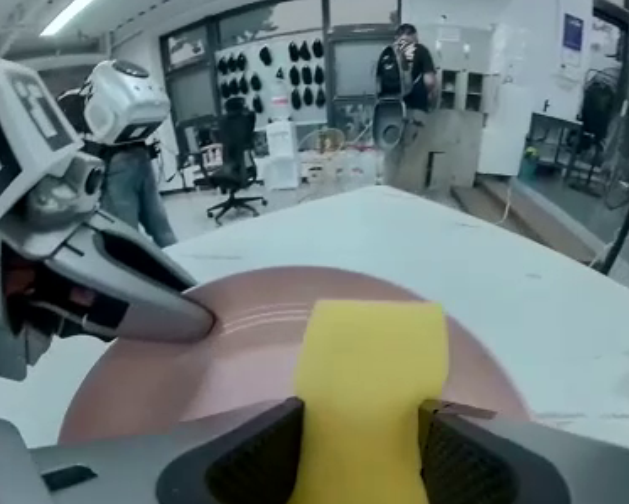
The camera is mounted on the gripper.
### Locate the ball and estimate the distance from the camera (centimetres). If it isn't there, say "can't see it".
can't see it

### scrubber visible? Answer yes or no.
Yes.

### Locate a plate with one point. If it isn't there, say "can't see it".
(225, 339)

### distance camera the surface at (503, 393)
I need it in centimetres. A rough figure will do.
10cm.

